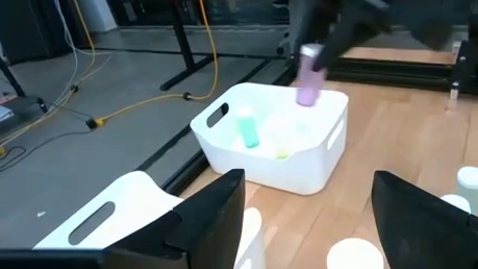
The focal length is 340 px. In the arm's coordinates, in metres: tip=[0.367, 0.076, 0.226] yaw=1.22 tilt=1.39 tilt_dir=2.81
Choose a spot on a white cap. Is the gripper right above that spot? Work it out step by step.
White cap: at (311, 50)
Going straight down, the gripper lands: below the image
Gap right in the image: about 0.018 m
Gap up in the image: about 0.250 m
Image right, in the arm's axes = (cos(yaw), sin(yaw)) = (cos(1.22), sin(1.22)) = (0.344, 0.939)
Image up, in the arm's axes = (-sin(yaw), cos(yaw)) = (-0.939, 0.344)
Move = gap right * image right + gap up * image up = 0.018 * (0.344, 0.939) + 0.250 * (-0.939, 0.344) = (-0.229, 0.103) m
New position = tip + move = (0.367, 0.076) + (-0.229, 0.103) = (0.138, 0.179) m
Length of the move = sqrt((-0.229)^2 + 0.103^2) = 0.251 m
Lined up (within 0.02 m)? 0.251 >= 0.02, so no
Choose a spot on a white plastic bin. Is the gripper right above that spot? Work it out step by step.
White plastic bin: at (332, 137)
Going straight down, the gripper lands: below the image
Gap right in the image: about 0.039 m
Gap up in the image: about 0.287 m
Image right, in the arm's axes = (cos(yaw), sin(yaw)) = (cos(1.22), sin(1.22)) = (0.344, 0.939)
Image up, in the arm's axes = (-sin(yaw), cos(yaw)) = (-0.939, 0.344)
Move = gap right * image right + gap up * image up = 0.039 * (0.344, 0.939) + 0.287 * (-0.939, 0.344) = (-0.256, 0.135) m
New position = tip + move = (0.367, 0.076) + (-0.256, 0.135) = (0.111, 0.211) m
Length of the move = sqrt((-0.256)^2 + 0.135^2) = 0.289 m
Lined up (within 0.02 m)? 0.289 >= 0.02, so no
